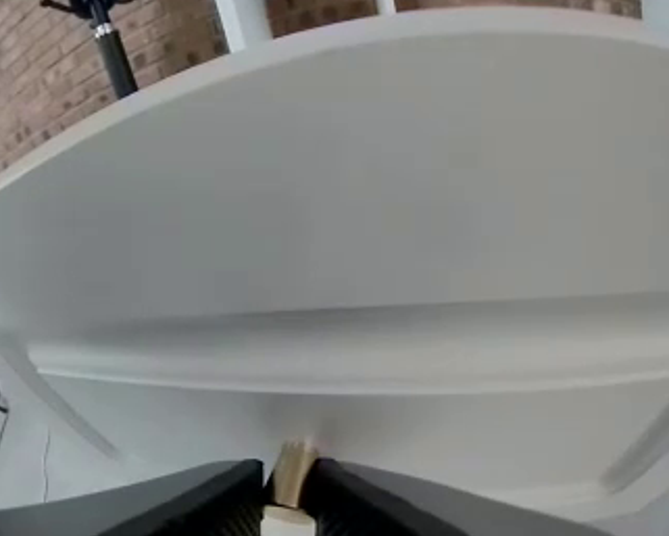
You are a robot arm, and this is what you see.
Which has the larger depth value, the surface at column 313, row 13 or the surface at column 117, row 94? Use a full sentence. Between the surface at column 313, row 13 and the surface at column 117, row 94, the more distant from the lens is the surface at column 313, row 13.
Can you tell how far the surface at column 26, row 128 is from the camera? Report lengths in centimeters. Use a full sentence. From where the picture was taken, the surface at column 26, row 128 is about 88.8 cm away.
The surface at column 163, row 46 and the surface at column 159, row 501: which is further from the camera? Use a full sentence. Depth comparison of the surface at column 163, row 46 and the surface at column 159, row 501: the farther is the surface at column 163, row 46.
is the surface at column 80, row 82 closer than 52 cm to the camera
(Y/N) N
How far from the camera would you say the surface at column 321, row 19 is? Report lengths in centimeters. Use a full sentence. Looking through the camera, the surface at column 321, row 19 is about 72.5 cm away.
What is the Euclidean distance between the surface at column 313, row 13 and the surface at column 159, row 501? Report lengths in centimeters. Use a full sentence. The distance of the surface at column 313, row 13 from the surface at column 159, row 501 is about 97.4 cm.
Measure how far the surface at column 163, row 46 and the surface at column 321, row 19 are from each other. Report lengths in centimeters. Use a full sentence. A straight line from the surface at column 163, row 46 to the surface at column 321, row 19 would be 46.5 cm long.
